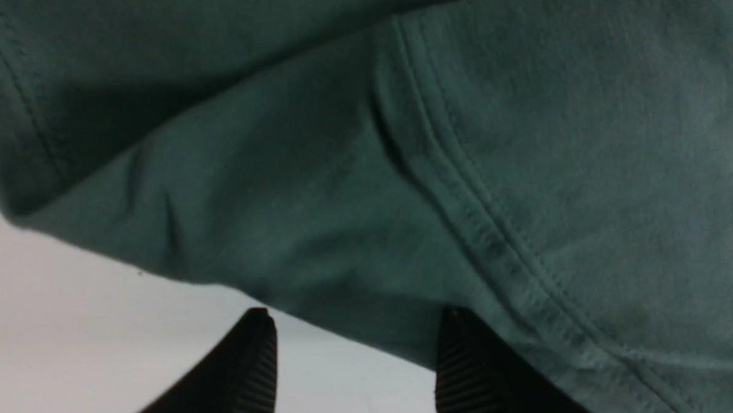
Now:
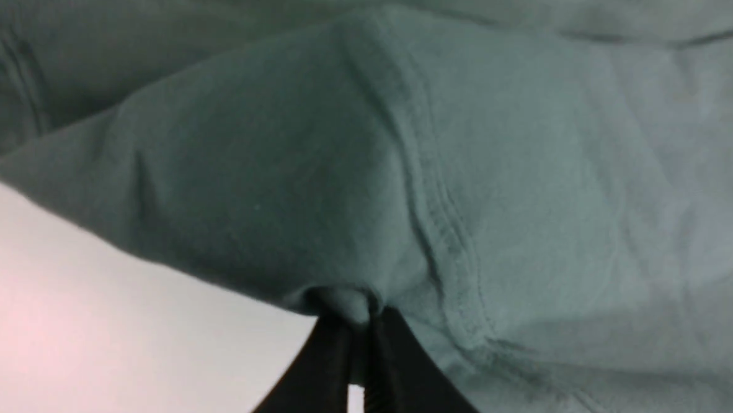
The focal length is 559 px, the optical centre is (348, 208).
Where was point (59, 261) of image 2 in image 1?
[68, 364]
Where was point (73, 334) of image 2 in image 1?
out of view
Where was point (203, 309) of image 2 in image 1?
hidden
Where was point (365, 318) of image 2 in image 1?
on the gripper
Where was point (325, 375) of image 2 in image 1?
on the gripper
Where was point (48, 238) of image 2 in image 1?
[46, 340]
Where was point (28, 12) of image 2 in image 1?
out of view
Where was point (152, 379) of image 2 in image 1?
out of view
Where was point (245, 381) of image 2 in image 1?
out of view
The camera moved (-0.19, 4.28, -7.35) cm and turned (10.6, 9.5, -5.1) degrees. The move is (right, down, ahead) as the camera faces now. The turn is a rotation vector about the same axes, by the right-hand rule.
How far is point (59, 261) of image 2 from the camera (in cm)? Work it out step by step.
Match in image 1: (68, 364)
Lens distortion: small
With the camera's turn undone = (68, 364) rotated by (-10.6, -9.5, 5.1) degrees = (-108, 473)
Shift in y = 473 - 261 = 212 px
Pixels from centre = 473 - 208 = 265 px
Depth = (focal length * move down - pixels from centre * move ahead) / shift = (559 * 4.28 - 265 * (-7.35)) / 212 = (2392.52 - (-1947.75)) / 212 = 4340.27 / 212 = 20.5 cm
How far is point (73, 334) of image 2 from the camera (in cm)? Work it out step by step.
Match in image 1: out of view, so can't triangulate
Depth: about 21.5 cm
